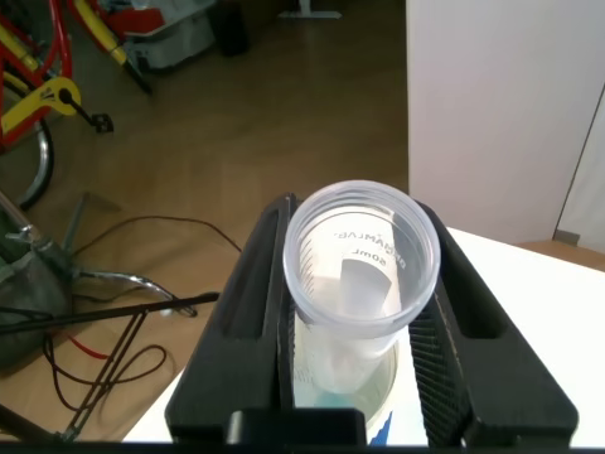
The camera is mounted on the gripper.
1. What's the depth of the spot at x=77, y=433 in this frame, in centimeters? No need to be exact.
Estimated at 99cm.
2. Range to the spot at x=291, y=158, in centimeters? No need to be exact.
It's roughly 175cm from the lens.
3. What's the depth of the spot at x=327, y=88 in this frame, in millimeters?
The depth is 2114mm.
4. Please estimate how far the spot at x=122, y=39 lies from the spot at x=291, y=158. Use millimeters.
I get 1857mm.
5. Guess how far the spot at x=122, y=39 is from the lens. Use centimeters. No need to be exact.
It's roughly 278cm from the lens.
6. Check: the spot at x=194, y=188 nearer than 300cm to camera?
yes
